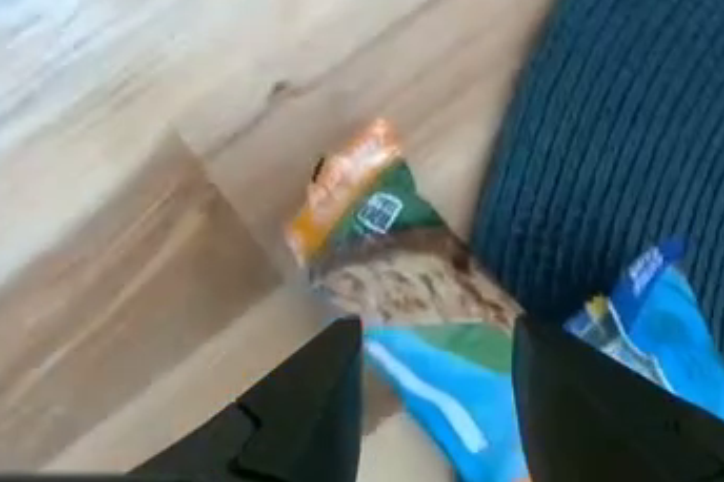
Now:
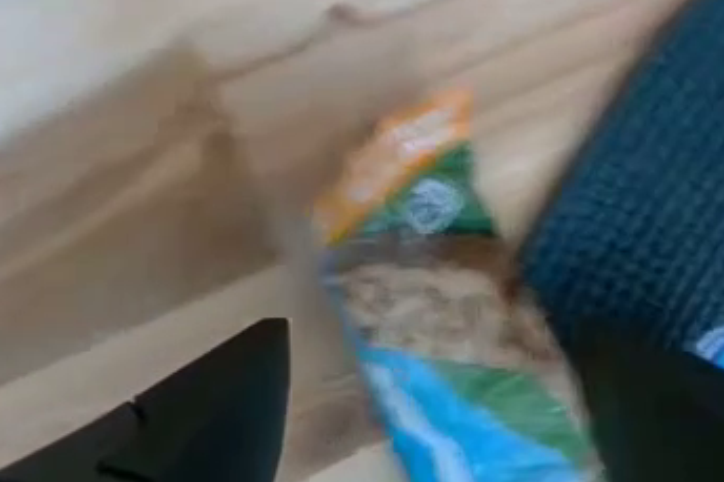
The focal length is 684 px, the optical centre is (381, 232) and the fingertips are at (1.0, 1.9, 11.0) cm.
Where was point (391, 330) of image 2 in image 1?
[372, 312]
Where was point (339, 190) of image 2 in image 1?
[307, 217]
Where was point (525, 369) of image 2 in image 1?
[486, 319]
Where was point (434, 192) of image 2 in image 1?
[383, 202]
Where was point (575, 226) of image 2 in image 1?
[508, 203]
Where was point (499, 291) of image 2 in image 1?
[450, 265]
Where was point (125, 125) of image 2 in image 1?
[143, 209]
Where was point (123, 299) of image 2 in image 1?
[172, 341]
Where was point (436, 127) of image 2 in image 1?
[372, 154]
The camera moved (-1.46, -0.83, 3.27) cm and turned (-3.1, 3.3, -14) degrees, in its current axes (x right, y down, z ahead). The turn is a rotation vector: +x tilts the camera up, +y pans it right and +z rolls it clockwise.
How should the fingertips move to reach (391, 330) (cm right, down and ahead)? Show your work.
Same point in image 1: (372, 312)
Lens distortion: small
With the camera's turn undone = (372, 312) rotated by (3.1, -3.3, 14) degrees = (318, 266)
Parallax in x = 318 - 391 = -73 px
Pixels from centre = 318 - 381 = -63 px
Depth = (focal length * move right - pixels from centre * move ahead) / parallax = (684 * (-1.46) - (-63) * 3.27) / (-73) = (-998.64 - (-206.01)) / (-73) = -792.63 / (-73) = 10.9 cm
Right of the camera = (x - centre x) * depth / focal length = (391 - 381) * 10.9 / 684 = 0.2 cm
Down from the camera = (y - centre y) * depth / focal length = (330 - 232) * 10.9 / 684 = 1.6 cm
From the fingertips = (right, down, depth) - fingertips = (0.2, 1.6, 10.9) - (1.0, 1.9, 11.0) = (-0.8, -0.3, -0.1) cm
Is that point where the fingertips would close? yes
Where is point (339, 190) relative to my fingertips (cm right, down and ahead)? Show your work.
Same point in image 1: (307, 217)
Lens distortion: small
With the camera's turn undone = (307, 217) rotated by (3.1, -3.3, 14) degrees = (277, 157)
Parallax in x = 277 - 339 = -62 px
Pixels from centre = 277 - 381 = -104 px
Depth = (focal length * move right - pixels from centre * move ahead) / parallax = (684 * (-1.46) - (-104) * 3.27) / (-62) = (-998.64 - (-340.08)) / (-62) = -658.56 / (-62) = 10.6 cm
Right of the camera = (x - centre x) * depth / focal length = (339 - 381) * 10.6 / 684 = -0.7 cm
Down from the camera = (y - centre y) * depth / focal length = (190 - 232) * 10.6 / 684 = -0.7 cm
From the fingertips = (right, down, depth) - fingertips = (-0.7, -0.7, 10.6) - (1.0, 1.9, 11.0) = (-1.7, -2.6, -0.4) cm
Is that point where the fingertips would close? no
